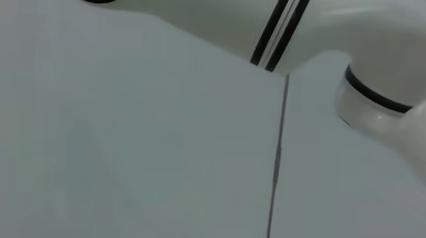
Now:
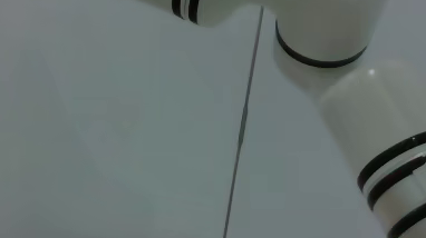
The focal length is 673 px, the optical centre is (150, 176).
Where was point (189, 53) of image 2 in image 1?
[221, 96]
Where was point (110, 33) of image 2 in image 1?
[145, 80]
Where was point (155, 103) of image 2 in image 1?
[191, 146]
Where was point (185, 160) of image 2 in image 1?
[222, 200]
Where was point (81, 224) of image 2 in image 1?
out of view
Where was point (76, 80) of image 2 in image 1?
[113, 126]
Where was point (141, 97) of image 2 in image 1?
[176, 140]
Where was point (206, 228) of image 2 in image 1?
out of view
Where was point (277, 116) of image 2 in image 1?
[311, 153]
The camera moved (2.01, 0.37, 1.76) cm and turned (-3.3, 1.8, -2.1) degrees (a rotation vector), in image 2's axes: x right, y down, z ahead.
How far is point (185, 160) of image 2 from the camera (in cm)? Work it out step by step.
Match in image 1: (222, 200)
Lens distortion: small
Without the rotation = (222, 200) rotated by (3.3, -1.8, 2.1) degrees = (200, 163)
Disparity in x = 200 − 185 = 15 px
Pixels from centre = 200 − 150 = 50 px
Depth = (focal length × move right − pixels from centre × move ahead) / disparity = (673 × 2.01 − 50 × 1.76) / 15 = (1352.73 − 88) / 15 = 1264.73 / 15 = 84.3 cm
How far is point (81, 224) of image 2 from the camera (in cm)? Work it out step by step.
Match in image 1: out of view, so can't triangulate
Depth by eye ≈ 84.5 cm
